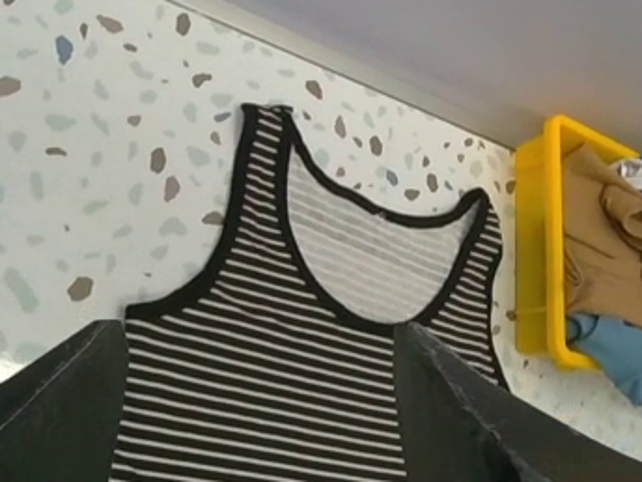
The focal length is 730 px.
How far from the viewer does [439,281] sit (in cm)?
67.2

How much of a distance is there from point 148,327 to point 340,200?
0.675 ft

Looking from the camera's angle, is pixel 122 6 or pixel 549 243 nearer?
pixel 122 6

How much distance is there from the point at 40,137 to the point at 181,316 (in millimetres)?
158

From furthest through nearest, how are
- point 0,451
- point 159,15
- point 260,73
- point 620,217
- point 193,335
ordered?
1. point 620,217
2. point 260,73
3. point 159,15
4. point 193,335
5. point 0,451

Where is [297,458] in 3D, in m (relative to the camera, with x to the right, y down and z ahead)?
(-0.018, 0.162, 0.549)

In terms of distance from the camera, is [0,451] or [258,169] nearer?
[0,451]

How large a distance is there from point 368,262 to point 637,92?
0.321 metres

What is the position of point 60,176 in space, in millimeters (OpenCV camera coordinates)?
(-178, -44, 490)

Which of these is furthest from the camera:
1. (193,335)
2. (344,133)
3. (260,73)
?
(344,133)

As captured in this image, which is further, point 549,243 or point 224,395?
point 549,243

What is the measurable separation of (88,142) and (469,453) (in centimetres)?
46.5

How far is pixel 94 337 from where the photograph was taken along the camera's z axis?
0.130 metres

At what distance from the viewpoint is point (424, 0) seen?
0.596 meters

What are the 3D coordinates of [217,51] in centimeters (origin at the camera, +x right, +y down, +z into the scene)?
(-8.5, -15.4, 58.4)

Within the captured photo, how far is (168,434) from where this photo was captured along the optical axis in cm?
49.6

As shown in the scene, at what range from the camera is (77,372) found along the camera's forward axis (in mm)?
113

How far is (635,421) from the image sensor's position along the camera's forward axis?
793mm

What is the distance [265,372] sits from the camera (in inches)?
21.58

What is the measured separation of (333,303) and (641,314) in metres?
0.308

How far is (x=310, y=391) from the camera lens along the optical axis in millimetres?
567

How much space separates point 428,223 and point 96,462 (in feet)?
1.878

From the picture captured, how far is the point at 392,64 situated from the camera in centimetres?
68.0
